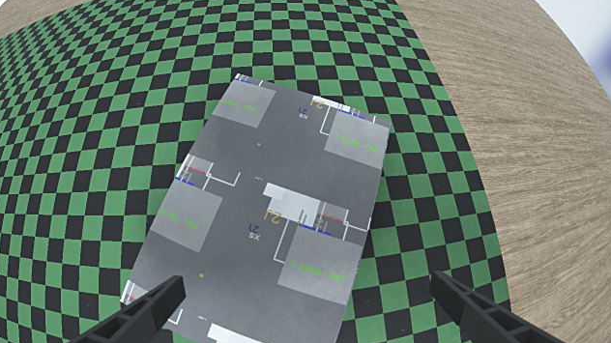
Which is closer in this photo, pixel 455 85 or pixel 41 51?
pixel 41 51

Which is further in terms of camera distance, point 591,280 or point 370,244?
point 591,280

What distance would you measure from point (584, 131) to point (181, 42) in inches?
116.06

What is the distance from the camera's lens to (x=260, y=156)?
17.1 cm

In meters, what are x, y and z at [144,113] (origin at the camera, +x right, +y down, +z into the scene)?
(-0.130, -0.047, 0.194)

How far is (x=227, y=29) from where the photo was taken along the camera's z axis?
245 mm

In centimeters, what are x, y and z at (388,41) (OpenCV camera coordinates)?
(8.7, -13.7, 26.1)

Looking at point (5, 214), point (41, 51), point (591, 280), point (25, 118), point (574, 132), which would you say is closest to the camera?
point (5, 214)

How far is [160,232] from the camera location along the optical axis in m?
0.144

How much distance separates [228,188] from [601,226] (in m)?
2.482

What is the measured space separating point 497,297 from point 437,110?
165 millimetres

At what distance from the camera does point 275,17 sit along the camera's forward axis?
0.259 meters

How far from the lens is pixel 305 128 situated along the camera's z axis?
0.600 feet

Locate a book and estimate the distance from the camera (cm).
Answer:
[267,218], 15.4 cm

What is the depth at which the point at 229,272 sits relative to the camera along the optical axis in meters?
0.139

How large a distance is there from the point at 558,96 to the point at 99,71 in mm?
2950

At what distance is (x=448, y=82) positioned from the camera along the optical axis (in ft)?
4.849

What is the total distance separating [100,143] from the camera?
0.179 m
